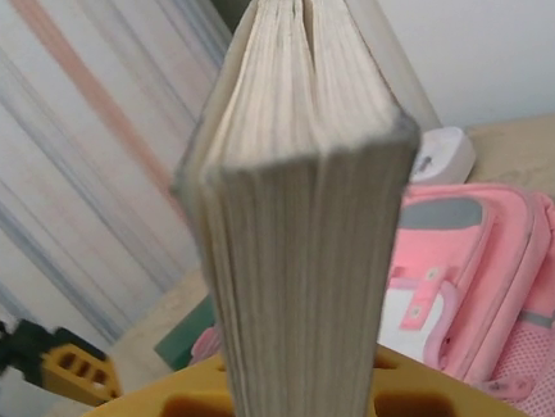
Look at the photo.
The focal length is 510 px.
> Which has the larger depth value, the surface at (14, 186) or the surface at (550, 336)?
the surface at (14, 186)
> Which one is closer up, the surface at (427, 350) or the surface at (169, 352)?
the surface at (427, 350)
> Depth reading at the surface at (418, 76) (cm)? Roughly is fine.
80 centimetres
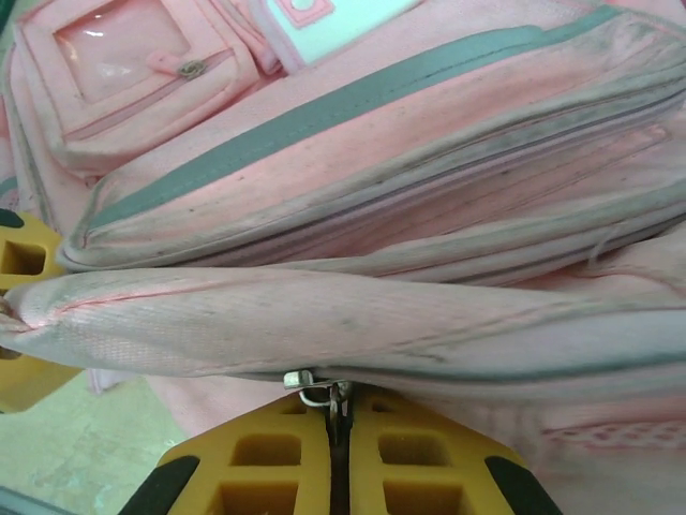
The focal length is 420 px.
> Which has the larger depth value, the surface at (333, 337) or the surface at (35, 390)?
the surface at (35, 390)
> Which one is closer up, the surface at (223, 333) or the surface at (205, 461)?
the surface at (205, 461)
> Depth reading at the surface at (60, 266) (cm)? Roughly is fine.
13 centimetres
